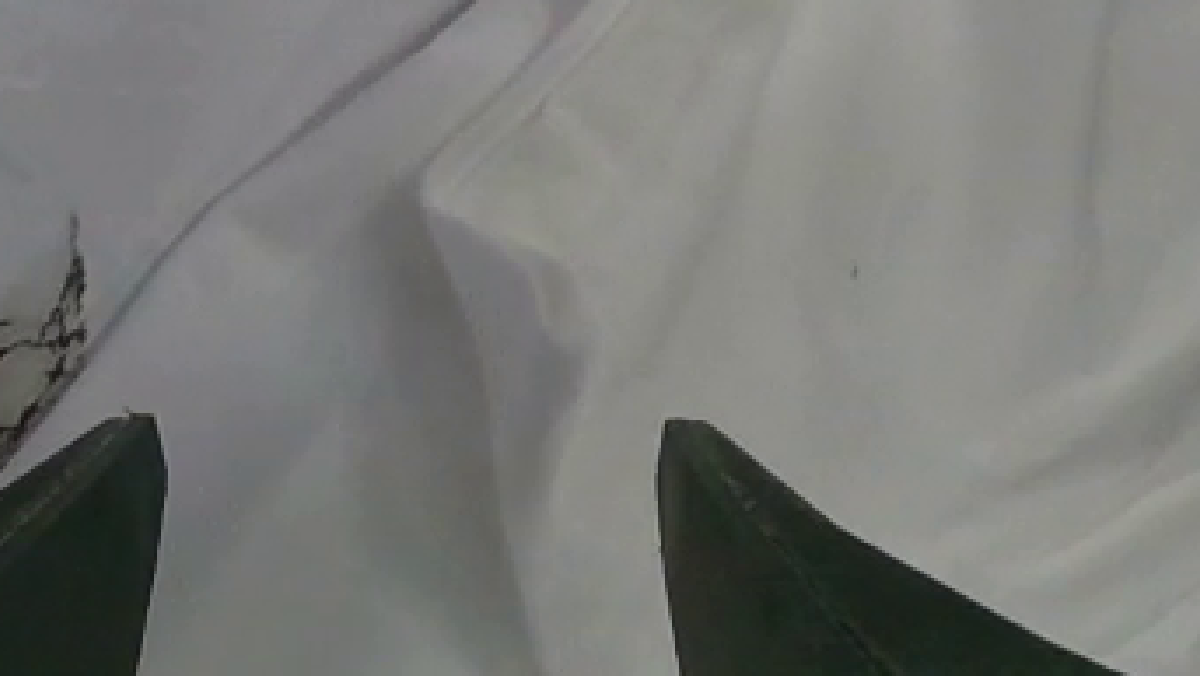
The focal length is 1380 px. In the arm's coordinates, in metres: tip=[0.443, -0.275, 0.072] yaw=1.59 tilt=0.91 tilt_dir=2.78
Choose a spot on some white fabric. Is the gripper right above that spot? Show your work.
White fabric: pixel (991, 124)
Going straight down, the gripper lands at: (271, 398)
Error right in the picture ≈ 0.135 m
Error up in the picture ≈ 0.041 m
Picture right, in the arm's axes = (cos(yaw), sin(yaw)) = (cos(1.59), sin(1.59)) = (-0.019, 1.000)
Picture up, in the arm's axes = (-sin(yaw), cos(yaw)) = (-1.000, -0.019)
Move = error right × picture right + error up × picture up = 0.135 × (-0.019, 1.000) + 0.041 × (-1.000, -0.019) = (-0.044, 0.134) m
Target = tip + move = (0.443, -0.275) + (-0.044, 0.134) = (0.399, -0.141) m
Distance to move = √((-0.044)² + 0.134²) = 0.141 m
Lined up (within 0.02 m)? 0.141 ≥ 0.02, so no
